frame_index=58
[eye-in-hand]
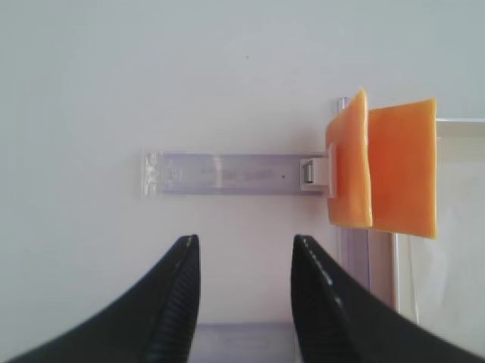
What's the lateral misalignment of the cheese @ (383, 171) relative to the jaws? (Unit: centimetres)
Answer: Right by 10.0 centimeters
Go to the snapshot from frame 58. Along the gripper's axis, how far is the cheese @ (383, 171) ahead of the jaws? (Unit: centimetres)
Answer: About 14.0 centimeters
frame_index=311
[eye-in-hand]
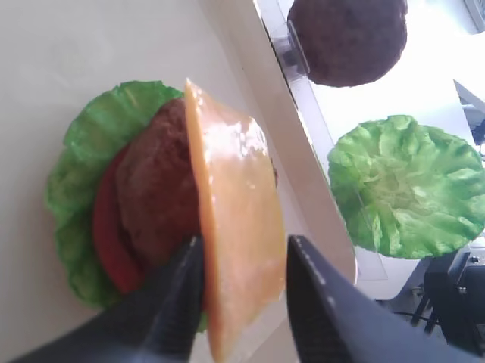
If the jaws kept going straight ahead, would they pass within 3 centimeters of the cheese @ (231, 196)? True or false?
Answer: True
